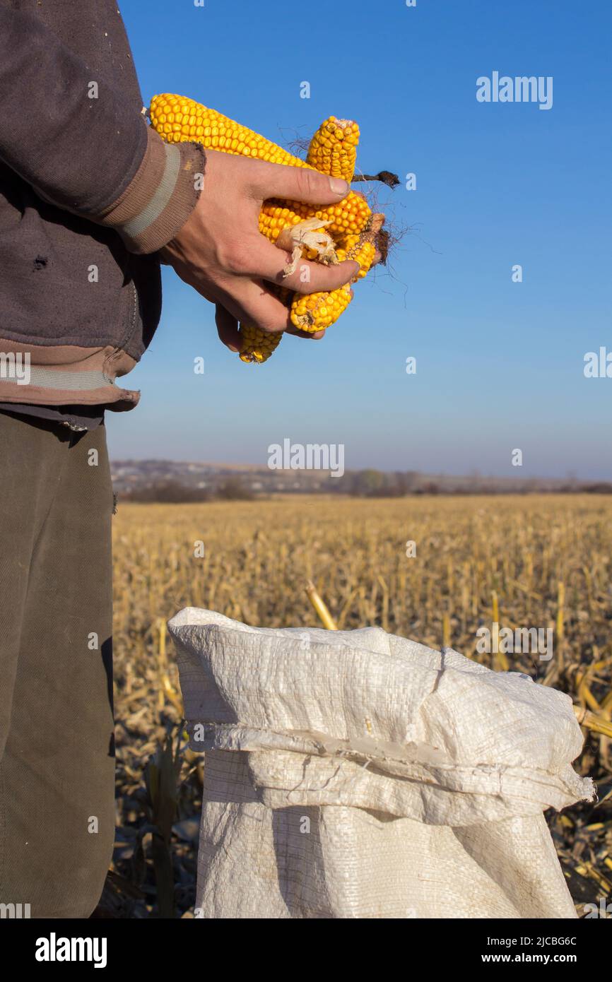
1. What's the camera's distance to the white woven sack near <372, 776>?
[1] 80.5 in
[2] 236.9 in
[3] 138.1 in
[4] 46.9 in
4
